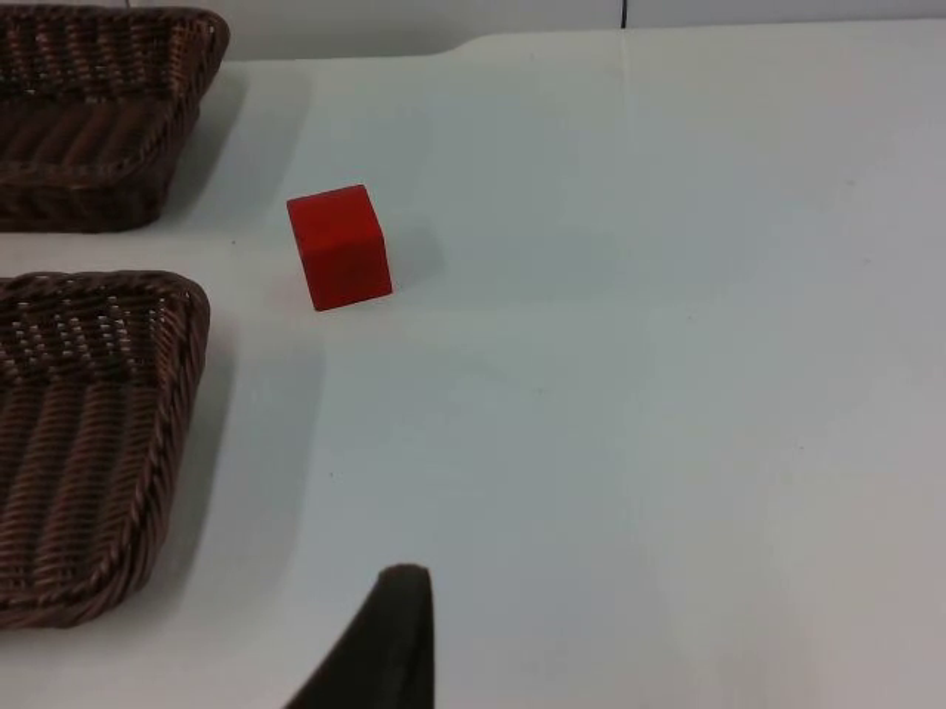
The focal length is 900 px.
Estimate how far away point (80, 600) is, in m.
0.364
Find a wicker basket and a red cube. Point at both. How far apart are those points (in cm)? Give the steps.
Wicker basket: pixel (99, 347), depth ≈ 49.2 cm
Red cube: pixel (340, 240), depth ≈ 51.4 cm
Gap across the image ≈ 14.1 cm
Depth gap = 51.4 - 49.2 = 2.2 cm
Total distance = √(gap across the image² + depth gap²) = √(14.1² + 2.2²) = 14.3 cm
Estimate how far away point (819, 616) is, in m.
0.405
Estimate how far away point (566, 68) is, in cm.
70.1
